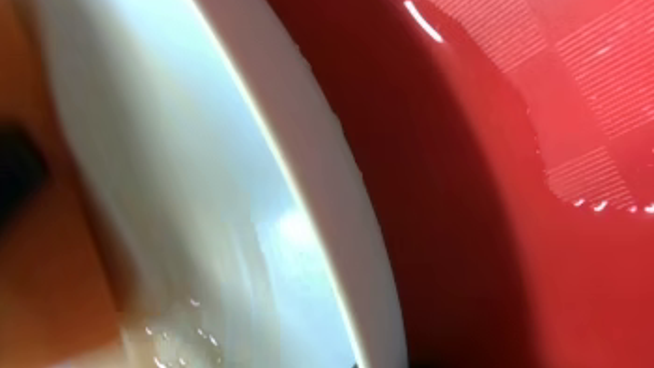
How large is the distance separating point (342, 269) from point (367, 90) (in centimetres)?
2.5

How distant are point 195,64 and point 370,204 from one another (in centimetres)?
3.5

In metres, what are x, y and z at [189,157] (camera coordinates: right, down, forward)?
(-0.023, -0.005, 0.108)

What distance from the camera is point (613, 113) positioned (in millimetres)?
62

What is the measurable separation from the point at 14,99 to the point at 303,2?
0.077 meters

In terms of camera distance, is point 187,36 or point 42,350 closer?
point 187,36

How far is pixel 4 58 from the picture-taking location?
13.1 cm

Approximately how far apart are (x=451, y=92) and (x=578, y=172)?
0.018 meters

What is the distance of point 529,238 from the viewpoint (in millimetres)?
74

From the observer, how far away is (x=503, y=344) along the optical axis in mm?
83

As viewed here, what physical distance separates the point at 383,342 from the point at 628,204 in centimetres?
3.5

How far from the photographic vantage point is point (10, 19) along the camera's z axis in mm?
131

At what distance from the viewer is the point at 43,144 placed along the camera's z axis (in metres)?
0.135

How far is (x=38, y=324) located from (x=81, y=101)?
0.156 ft

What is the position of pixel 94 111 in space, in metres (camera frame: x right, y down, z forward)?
(-0.045, -0.014, 0.124)

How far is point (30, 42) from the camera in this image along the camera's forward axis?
0.429ft

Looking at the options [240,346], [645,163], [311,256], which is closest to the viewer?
[645,163]

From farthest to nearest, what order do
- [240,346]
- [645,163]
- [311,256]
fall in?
1. [240,346]
2. [311,256]
3. [645,163]

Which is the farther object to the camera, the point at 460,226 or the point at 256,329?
the point at 256,329

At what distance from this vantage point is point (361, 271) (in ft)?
0.258

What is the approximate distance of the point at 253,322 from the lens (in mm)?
113

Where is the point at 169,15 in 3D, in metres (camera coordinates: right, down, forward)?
(-0.024, -0.026, 0.097)

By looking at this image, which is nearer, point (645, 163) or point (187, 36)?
point (645, 163)
